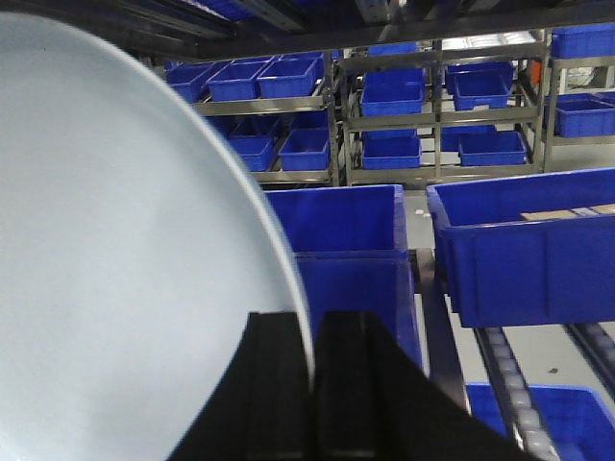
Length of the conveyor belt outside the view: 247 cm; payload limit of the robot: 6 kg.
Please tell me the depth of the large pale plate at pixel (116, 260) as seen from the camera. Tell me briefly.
Roughly 14.7cm from the viewpoint.
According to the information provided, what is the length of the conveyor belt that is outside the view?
The conveyor belt is 247 cm long.
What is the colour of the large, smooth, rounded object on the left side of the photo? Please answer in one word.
White
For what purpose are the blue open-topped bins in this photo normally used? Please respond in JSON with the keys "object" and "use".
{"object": "blue open-topped bins", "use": "storing and organising items"}
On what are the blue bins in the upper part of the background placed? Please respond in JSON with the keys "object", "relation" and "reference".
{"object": "blue bins", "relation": "on", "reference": "shelving rack"}
